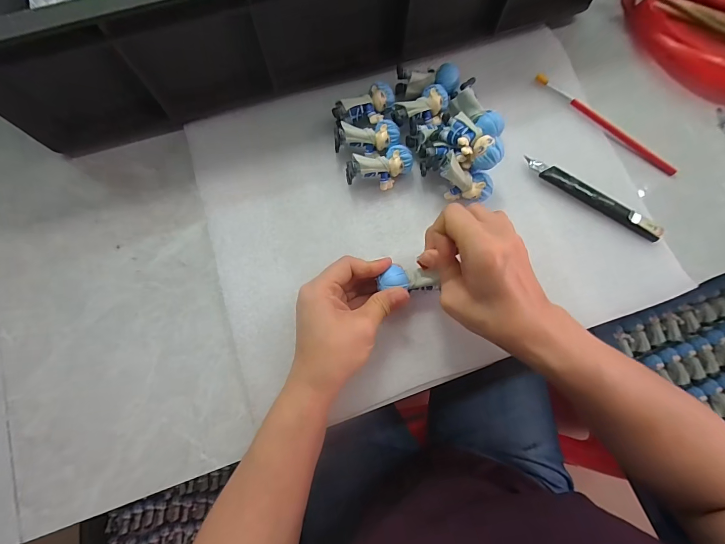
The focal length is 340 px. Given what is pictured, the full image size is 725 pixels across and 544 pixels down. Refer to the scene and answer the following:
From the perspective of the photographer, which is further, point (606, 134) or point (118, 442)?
point (606, 134)

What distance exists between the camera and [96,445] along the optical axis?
0.28 m

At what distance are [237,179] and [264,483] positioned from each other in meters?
0.26

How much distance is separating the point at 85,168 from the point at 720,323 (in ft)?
2.96

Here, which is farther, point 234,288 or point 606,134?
point 606,134

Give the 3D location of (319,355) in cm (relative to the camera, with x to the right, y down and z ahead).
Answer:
(-2.9, 5.7, 23.4)

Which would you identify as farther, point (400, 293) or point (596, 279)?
point (596, 279)

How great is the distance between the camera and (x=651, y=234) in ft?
1.05

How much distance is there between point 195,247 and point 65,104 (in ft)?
0.55

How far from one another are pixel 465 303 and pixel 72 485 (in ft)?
1.10

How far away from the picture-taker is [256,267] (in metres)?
0.31

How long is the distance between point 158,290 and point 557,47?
1.546 feet

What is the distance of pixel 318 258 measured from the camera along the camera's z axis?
0.32 metres

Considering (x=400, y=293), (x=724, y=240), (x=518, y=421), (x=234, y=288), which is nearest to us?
(x=400, y=293)

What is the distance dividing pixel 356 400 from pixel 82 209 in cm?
31.2

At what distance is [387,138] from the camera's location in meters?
0.32

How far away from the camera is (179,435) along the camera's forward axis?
28.3cm

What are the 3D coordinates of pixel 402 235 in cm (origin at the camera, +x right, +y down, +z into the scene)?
(3.8, -3.4, 32.3)

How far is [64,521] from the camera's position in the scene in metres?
0.27

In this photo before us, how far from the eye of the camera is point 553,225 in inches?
12.82

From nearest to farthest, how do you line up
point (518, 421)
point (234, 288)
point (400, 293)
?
point (400, 293) < point (234, 288) < point (518, 421)

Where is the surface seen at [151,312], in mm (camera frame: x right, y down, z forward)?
(-188, 36, 306)

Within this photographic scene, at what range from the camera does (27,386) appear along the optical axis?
0.29m
